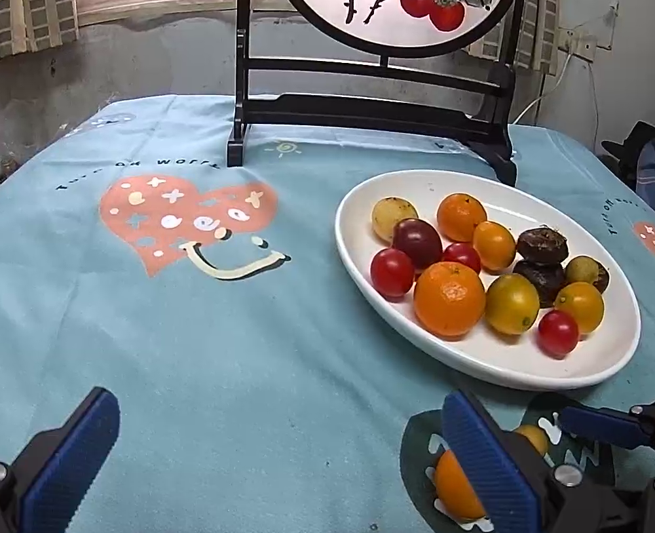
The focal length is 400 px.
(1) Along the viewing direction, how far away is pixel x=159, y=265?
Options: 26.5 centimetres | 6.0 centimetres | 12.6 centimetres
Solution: 26.5 centimetres
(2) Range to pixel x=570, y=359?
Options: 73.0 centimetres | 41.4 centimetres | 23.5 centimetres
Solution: 23.5 centimetres
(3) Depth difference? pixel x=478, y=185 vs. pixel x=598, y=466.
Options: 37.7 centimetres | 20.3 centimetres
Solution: 20.3 centimetres
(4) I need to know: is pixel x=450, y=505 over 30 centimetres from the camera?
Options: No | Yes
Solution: No
